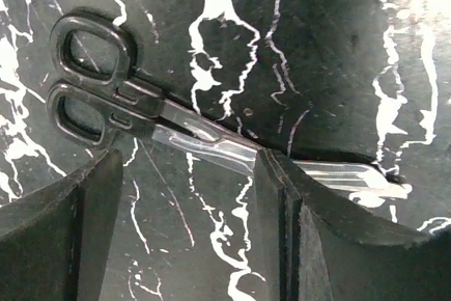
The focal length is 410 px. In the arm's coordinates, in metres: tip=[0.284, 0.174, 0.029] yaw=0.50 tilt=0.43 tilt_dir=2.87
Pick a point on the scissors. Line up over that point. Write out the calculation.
Scissors: pixel (205, 146)
Spot straight below the gripper: (200, 133)
Offset right in the image ≈ 0.002 m
Offset up in the image ≈ -0.006 m
Image right, in the arm's axes = (cos(yaw), sin(yaw)) = (cos(0.50), sin(0.50)) = (0.878, 0.479)
Image up, in the arm's axes = (-sin(yaw), cos(yaw)) = (-0.479, 0.878)
Move = offset right · image right + offset up · image up = 0.002 · (0.878, 0.479) + (-0.006) · (-0.479, 0.878) = (0.005, -0.004) m
New position = tip + move = (0.284, 0.174) + (0.005, -0.004) = (0.289, 0.170) m
Distance to move = √(0.005² + (-0.004)²) = 0.006 m
Already lined up (within 0.02 m)? 0.006 < 0.02, so yes
